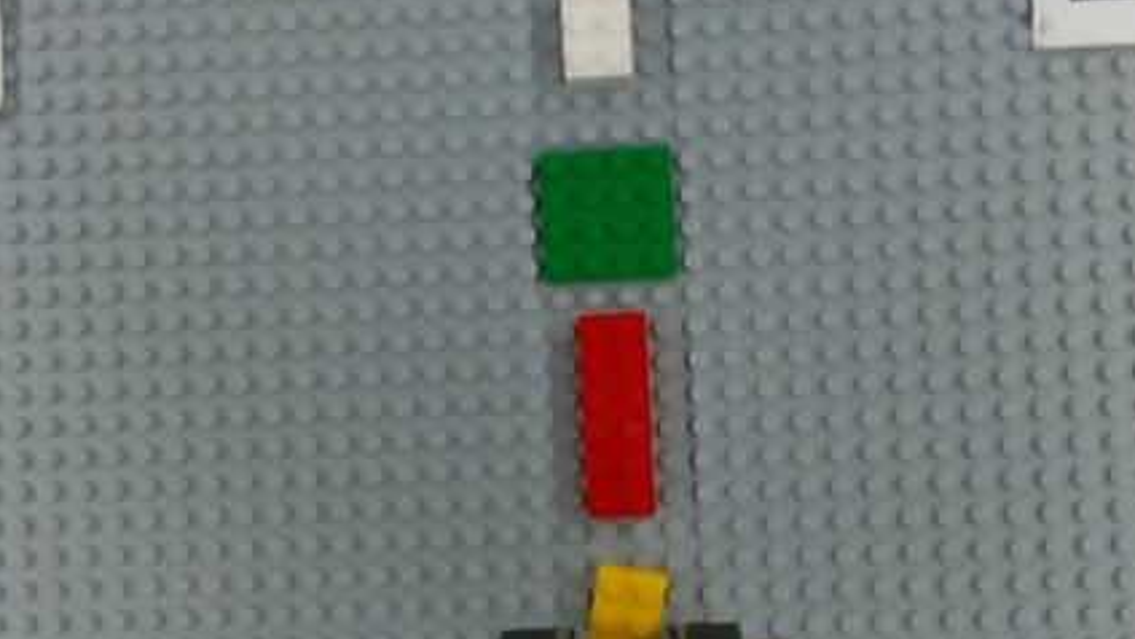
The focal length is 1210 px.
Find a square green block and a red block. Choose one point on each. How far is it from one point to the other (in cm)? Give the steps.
Square green block: pixel (607, 189), depth ~ 28.6 cm
Red block: pixel (613, 331), depth ~ 28.0 cm
Gap in the image plane ~ 3.4 cm
Depth gap = 28.6 - 28.0 = 0.6 cm
Distance = sqrt(gap in the image plane**2 + depth gap**2) = sqrt(3.4**2 + 0.6**2) = 3.5 cm
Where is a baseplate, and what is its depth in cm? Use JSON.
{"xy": [167, 371], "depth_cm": 29.4}
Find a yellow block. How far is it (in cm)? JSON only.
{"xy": [631, 589], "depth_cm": 27.0}
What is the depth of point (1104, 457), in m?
0.281
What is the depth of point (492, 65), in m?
0.293
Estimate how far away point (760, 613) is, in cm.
28.3
